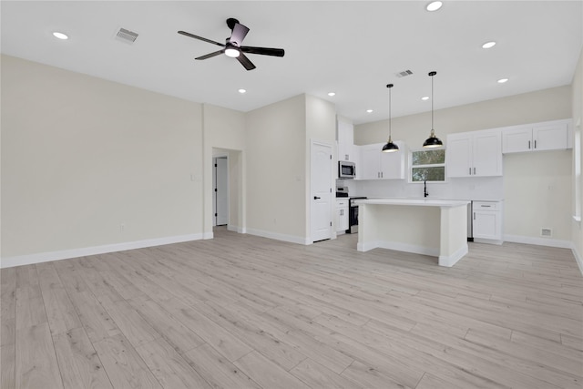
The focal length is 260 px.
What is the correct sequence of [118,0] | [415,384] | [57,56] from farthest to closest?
[57,56] → [118,0] → [415,384]

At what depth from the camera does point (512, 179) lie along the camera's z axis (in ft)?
18.2

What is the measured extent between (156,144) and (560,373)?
6.19 meters

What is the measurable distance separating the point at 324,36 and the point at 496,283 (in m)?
3.75

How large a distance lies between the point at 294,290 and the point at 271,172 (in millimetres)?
3611

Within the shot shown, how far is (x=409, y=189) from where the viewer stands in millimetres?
6988

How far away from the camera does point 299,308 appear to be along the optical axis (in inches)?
98.7

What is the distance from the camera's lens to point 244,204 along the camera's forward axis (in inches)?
268

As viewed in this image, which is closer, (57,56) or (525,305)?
(525,305)

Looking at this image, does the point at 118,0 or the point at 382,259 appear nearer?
the point at 118,0

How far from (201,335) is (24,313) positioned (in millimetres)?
1822

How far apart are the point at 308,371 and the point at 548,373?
1.49 m

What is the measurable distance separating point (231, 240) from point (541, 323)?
5.01m

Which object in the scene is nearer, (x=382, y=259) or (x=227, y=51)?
(x=227, y=51)

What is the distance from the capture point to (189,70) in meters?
4.37

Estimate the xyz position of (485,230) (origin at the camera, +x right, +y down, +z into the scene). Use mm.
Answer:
(4036, 741, 5395)

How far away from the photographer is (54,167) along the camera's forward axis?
4207mm

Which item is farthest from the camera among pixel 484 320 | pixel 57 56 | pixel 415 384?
pixel 57 56

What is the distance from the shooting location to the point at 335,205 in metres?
6.13

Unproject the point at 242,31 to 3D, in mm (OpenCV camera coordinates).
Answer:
(-555, -1856, 2945)

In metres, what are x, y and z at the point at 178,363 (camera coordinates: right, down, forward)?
(-0.74, 1.12, 1.70)

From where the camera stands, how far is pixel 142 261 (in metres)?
4.12

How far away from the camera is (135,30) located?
3256mm
